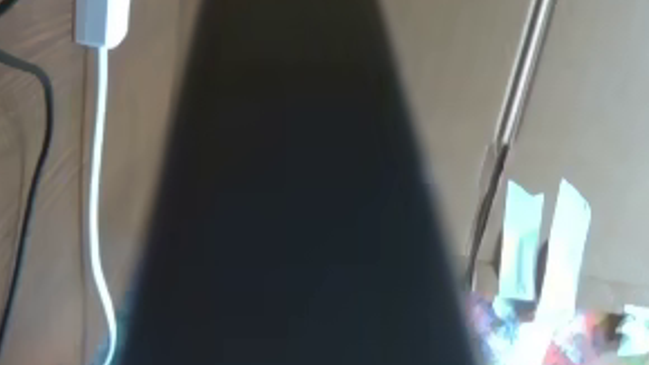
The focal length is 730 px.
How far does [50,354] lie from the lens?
1.886 feet

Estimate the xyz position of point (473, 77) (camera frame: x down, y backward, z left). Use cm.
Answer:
(-13.6, -95.4, -19.0)

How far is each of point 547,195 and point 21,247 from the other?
74.7 cm

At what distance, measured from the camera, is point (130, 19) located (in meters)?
0.67

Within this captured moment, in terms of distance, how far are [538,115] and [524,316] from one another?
1.031ft

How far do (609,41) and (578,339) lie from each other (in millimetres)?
451

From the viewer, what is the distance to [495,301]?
108.5cm

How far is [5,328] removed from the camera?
0.46 m

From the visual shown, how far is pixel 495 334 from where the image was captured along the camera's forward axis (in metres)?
1.11

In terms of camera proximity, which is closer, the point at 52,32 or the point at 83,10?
the point at 52,32

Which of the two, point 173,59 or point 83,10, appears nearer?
point 83,10

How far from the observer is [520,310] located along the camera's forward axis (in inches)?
42.97

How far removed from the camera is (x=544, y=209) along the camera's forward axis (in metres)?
1.03

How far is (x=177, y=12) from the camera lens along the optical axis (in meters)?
0.88

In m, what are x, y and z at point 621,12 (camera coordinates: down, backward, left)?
(-0.212, -0.927, -0.368)

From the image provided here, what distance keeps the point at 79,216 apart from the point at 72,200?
0.104ft
